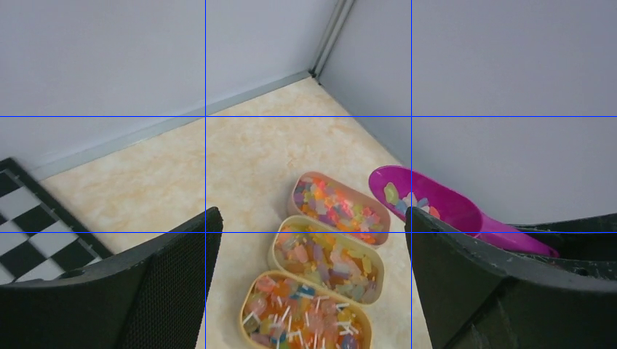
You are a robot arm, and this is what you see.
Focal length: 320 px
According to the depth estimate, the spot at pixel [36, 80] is 37.7 cm from the camera.
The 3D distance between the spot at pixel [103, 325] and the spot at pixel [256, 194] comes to 50.0 cm.
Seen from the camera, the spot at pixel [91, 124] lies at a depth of 48.2 cm.
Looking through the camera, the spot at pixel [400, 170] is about 30.2 cm away.
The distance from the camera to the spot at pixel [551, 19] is 50.1 cm.
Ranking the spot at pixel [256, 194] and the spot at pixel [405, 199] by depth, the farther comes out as the spot at pixel [256, 194].
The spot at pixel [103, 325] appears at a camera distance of 6.4 cm.
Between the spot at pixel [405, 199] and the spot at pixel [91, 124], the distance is 48.0 cm.
